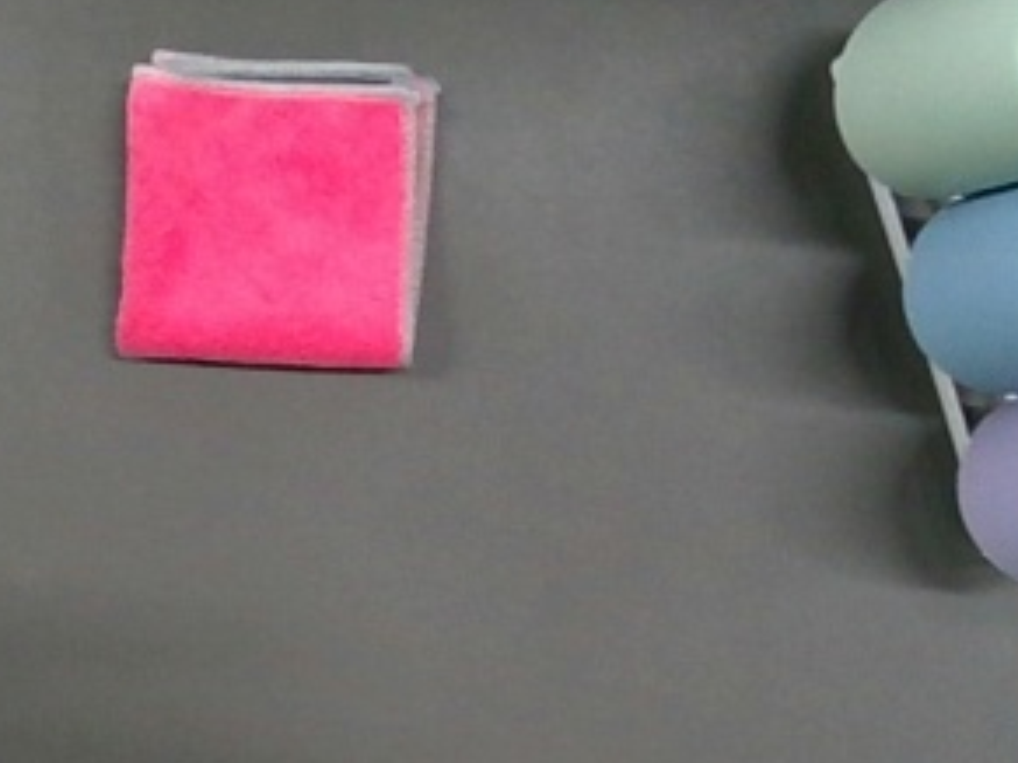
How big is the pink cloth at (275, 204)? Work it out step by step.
Real size: about 12.0 cm
Edge pixels: (266, 365), (283, 65)
Size in pixels = sqrt((283 - 266)^2 + (365 - 65)^2) = 300 px
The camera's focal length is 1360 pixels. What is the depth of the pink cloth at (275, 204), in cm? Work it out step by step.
Depth = focal length * real size / size in pixels = 1360 * 12.0 / 300 = 54.4 cm
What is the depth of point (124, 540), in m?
0.586
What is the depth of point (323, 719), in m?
0.597
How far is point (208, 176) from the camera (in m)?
0.537
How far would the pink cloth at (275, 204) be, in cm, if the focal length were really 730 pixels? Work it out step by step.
Depth = focal length * real size / size in pixels = 730 * 12.0 / 300 = 29.2 cm
